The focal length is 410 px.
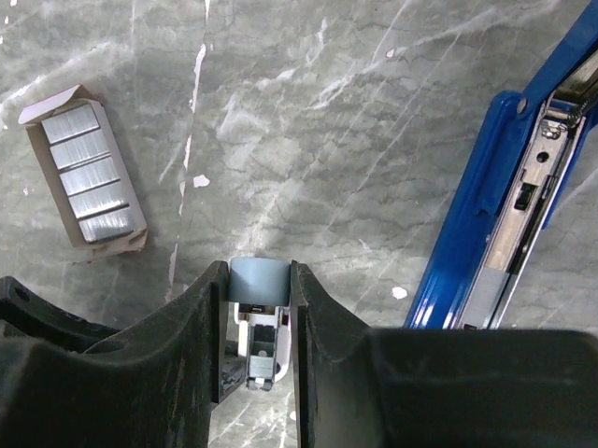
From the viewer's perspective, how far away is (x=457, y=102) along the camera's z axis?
0.175 metres

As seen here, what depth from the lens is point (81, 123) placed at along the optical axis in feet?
0.642

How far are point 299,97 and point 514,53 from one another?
0.293ft

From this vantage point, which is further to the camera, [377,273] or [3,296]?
[377,273]

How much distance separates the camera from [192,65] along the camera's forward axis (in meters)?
0.187

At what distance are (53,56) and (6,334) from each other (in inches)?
5.49

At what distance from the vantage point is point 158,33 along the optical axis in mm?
185

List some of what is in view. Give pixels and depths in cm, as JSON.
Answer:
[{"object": "staples", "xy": [91, 177], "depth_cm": 20.3}, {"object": "bright-blue stapler", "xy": [472, 215], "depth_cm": 17.7}]

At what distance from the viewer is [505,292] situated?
0.533 ft

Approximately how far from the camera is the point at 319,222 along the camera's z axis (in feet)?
0.650

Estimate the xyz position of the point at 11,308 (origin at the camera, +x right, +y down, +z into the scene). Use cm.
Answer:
(-11.1, 3.3, 15.0)

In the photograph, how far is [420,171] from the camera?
185 mm

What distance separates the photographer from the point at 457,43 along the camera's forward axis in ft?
0.555

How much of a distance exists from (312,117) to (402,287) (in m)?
0.092

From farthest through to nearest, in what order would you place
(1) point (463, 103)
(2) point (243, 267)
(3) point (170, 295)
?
(3) point (170, 295), (1) point (463, 103), (2) point (243, 267)

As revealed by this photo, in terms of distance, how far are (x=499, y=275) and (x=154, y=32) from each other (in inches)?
7.26

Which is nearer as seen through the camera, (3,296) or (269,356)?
(3,296)

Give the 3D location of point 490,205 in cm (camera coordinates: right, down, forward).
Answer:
(7.4, -0.7, 16.1)
